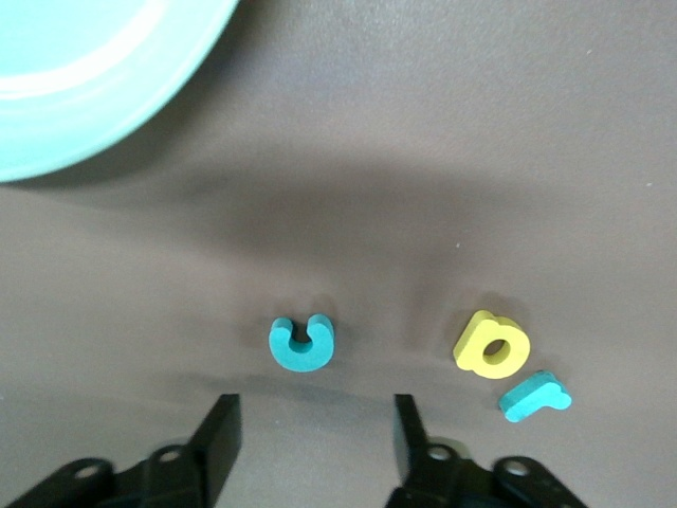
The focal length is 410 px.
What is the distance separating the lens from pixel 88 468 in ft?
0.34

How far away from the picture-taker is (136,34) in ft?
0.39

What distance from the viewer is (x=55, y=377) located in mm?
171

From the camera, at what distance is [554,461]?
0.18 metres

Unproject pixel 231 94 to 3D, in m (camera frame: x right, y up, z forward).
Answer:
(-0.035, 0.052, 0.129)

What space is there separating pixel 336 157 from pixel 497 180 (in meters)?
0.06

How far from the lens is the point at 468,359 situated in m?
0.16

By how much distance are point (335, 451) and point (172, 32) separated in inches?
6.70

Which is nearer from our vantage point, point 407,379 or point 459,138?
point 459,138

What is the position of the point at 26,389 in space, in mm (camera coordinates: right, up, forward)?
(-135, -56, 174)

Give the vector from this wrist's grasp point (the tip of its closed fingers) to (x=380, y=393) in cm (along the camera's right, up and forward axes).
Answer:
(2.6, 0.6, 0.7)

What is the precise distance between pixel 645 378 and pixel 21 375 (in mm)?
259

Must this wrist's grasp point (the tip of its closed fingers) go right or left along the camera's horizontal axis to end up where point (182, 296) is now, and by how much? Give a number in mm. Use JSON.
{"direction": "left", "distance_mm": 50}

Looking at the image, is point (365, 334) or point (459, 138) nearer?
point (459, 138)

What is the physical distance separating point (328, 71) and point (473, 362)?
116 millimetres

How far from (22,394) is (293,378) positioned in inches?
4.64

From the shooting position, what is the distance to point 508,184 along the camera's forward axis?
138 mm

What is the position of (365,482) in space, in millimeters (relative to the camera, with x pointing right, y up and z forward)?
(11, -104, 190)

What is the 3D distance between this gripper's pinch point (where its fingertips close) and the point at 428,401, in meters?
0.05

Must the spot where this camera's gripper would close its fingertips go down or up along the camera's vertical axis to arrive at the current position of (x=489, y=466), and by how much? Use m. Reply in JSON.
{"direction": "down", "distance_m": 0.032}

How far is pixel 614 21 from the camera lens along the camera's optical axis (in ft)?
0.39

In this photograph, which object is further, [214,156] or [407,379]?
[407,379]

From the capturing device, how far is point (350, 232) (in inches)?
5.73

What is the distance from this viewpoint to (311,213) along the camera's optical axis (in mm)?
143
